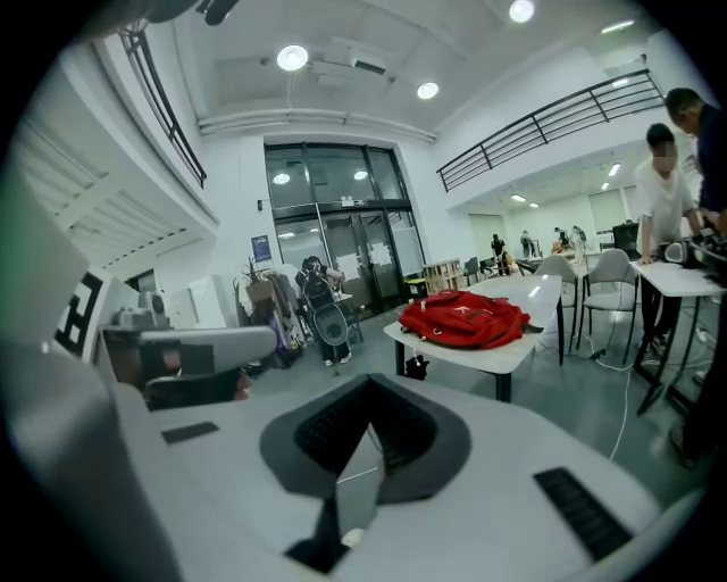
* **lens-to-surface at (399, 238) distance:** 13.9ft
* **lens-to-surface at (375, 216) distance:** 12.8ft
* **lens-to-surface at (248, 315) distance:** 7.1ft
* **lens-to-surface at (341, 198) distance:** 11.5ft
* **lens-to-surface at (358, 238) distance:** 12.1ft
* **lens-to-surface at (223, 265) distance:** 7.7ft
